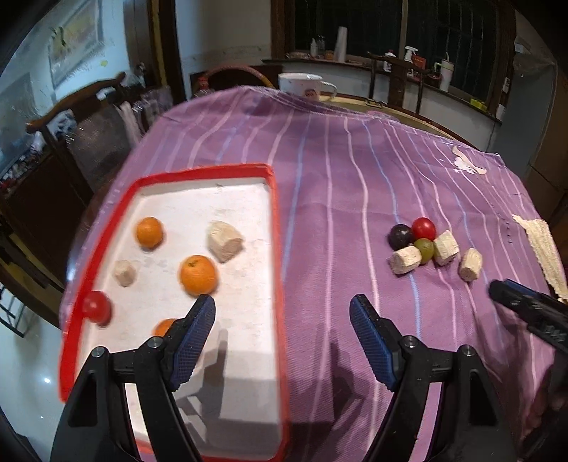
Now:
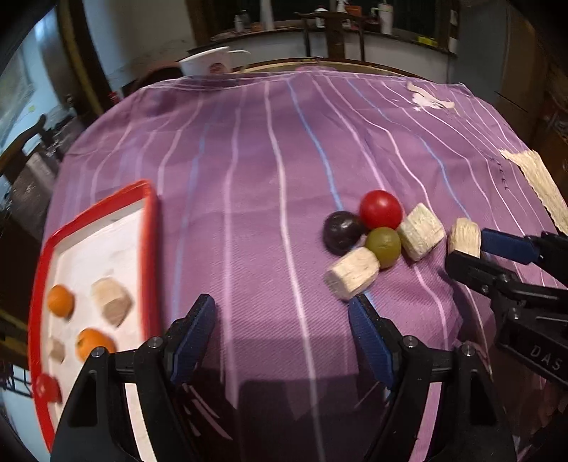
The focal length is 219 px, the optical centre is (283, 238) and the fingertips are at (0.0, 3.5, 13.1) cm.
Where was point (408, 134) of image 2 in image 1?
[446, 188]
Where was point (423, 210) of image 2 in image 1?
[448, 234]
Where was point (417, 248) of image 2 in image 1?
[442, 254]
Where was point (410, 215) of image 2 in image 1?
[441, 235]
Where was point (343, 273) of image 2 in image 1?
[402, 255]
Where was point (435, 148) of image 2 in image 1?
[463, 202]
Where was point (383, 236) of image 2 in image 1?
[425, 243]
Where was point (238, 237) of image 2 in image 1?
[336, 224]
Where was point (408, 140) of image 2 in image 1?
[445, 193]
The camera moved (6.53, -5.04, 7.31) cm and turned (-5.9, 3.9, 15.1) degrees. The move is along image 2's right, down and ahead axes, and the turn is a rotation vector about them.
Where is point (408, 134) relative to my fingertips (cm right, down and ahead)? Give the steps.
Same point in image 1: (446, 188)
Lens distortion: too large to triangulate
Depth by eye ≈ 19.8 cm
Right of the camera ≈ 14.2 cm
Down from the camera ≈ -11.9 cm
From the fingertips = (right, down, depth) - fingertips = (14.2, -11.9, 19.8) - (0.0, 3.5, 13.1) = (14.2, -15.4, 6.7) cm
Would the fingertips close on that exact spot? no
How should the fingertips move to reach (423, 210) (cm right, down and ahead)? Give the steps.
Same point in image 1: (448, 234)
Lens distortion: too large to triangulate
Depth by eye ≈ 12.1 cm
Right of the camera ≈ 9.2 cm
Down from the camera ≈ -1.8 cm
From the fingertips = (right, down, depth) - fingertips = (9.2, -1.8, 12.1) - (0.0, 3.5, 13.1) = (9.2, -5.3, -1.0) cm
Would the fingertips close on that exact spot? no
